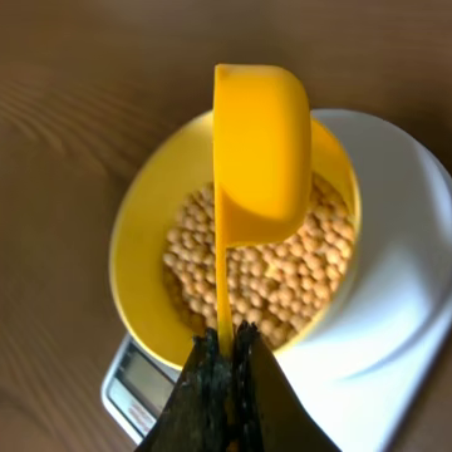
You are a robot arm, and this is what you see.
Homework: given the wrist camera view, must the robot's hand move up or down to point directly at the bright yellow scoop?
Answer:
up
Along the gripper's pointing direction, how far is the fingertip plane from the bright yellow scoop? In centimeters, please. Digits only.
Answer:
4.5
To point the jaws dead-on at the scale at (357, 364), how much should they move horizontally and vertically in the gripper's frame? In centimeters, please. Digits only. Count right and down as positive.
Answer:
[+5.9, +5.5]
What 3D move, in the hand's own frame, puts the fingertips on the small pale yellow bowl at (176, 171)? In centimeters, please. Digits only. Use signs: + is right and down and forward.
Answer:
[-2.2, -0.8, +13.0]
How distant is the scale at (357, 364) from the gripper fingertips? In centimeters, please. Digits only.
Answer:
10.1
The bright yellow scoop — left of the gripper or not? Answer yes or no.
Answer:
No.
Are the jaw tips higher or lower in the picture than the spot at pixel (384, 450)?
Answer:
Higher.
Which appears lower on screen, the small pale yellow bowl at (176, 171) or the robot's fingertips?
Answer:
The robot's fingertips.
